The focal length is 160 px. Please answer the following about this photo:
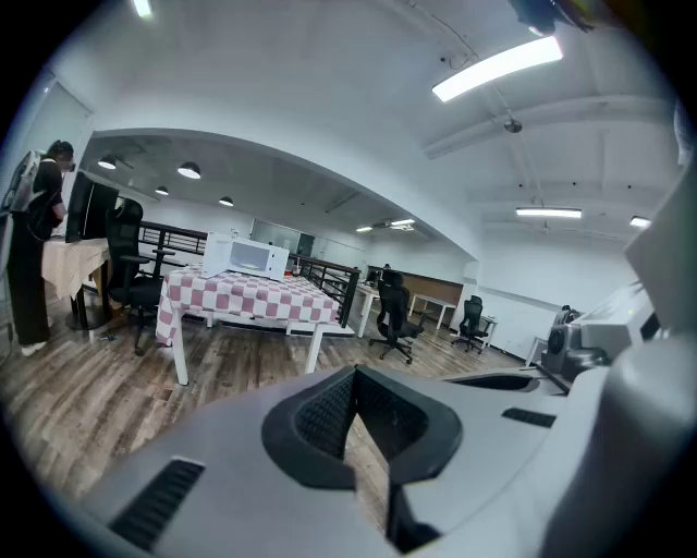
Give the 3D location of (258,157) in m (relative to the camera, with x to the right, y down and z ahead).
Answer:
(-2.385, -3.264, 3.298)

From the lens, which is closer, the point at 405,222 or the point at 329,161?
the point at 329,161

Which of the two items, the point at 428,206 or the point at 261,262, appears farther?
the point at 428,206

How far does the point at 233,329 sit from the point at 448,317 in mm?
5174

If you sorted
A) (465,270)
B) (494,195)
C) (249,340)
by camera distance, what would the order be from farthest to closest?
(465,270)
(494,195)
(249,340)

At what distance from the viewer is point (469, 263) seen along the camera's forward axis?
399.0 centimetres

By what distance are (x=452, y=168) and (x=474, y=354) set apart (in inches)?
145.79

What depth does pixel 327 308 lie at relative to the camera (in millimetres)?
1059

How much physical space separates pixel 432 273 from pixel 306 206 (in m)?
5.110

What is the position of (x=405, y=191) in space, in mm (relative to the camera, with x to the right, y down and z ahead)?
(880, -1498, 2384)

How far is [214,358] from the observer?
1.049 meters

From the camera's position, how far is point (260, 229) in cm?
533.5

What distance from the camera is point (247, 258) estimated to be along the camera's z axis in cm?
111.7

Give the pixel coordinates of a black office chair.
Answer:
(132, 274)

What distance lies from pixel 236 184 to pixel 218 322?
219.17 inches

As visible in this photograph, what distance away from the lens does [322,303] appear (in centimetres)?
103.8

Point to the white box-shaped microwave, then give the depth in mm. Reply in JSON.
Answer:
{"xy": [248, 258], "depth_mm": 1120}

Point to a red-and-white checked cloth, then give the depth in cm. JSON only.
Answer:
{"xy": [252, 298], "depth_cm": 82.0}

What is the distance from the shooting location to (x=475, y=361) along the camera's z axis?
2365mm

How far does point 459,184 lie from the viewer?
115.06 inches
